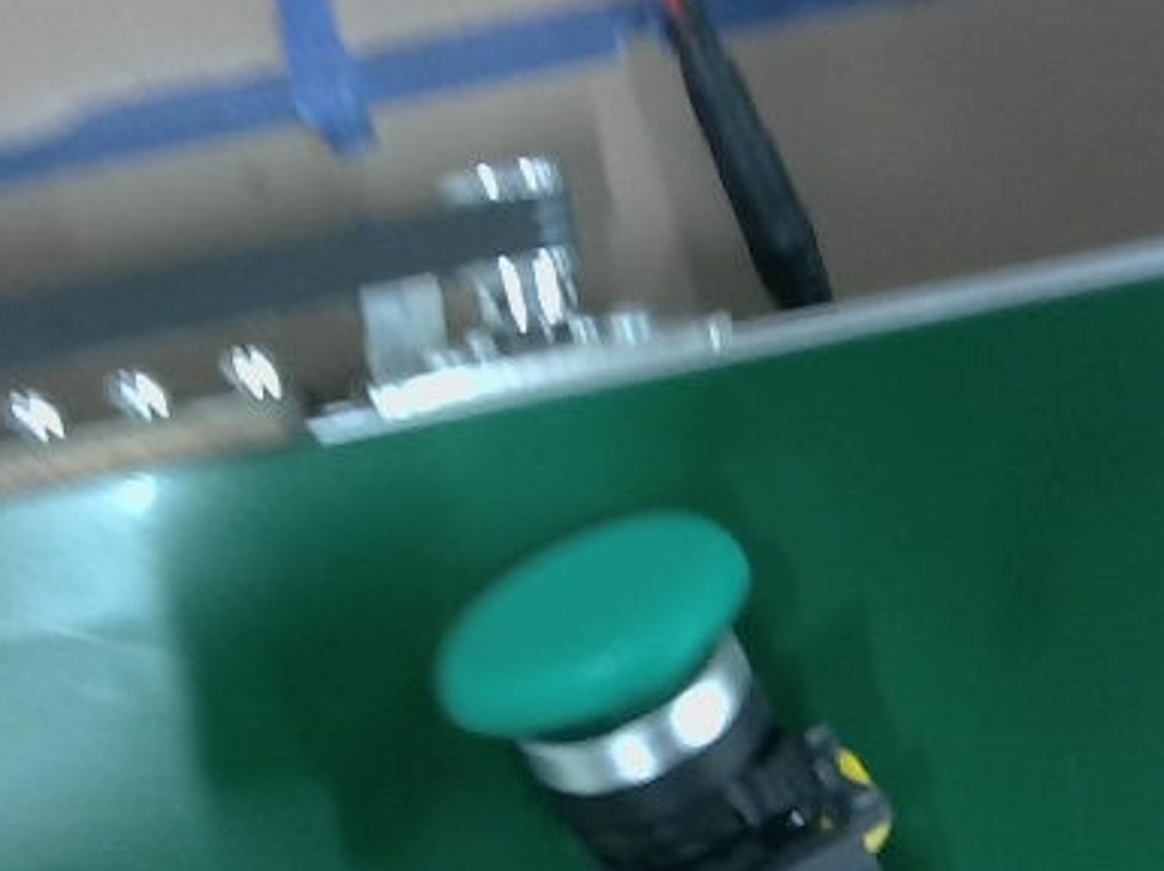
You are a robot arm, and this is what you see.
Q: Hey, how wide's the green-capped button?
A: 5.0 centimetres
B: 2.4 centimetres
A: B
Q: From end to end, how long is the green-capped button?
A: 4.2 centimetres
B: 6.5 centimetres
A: A
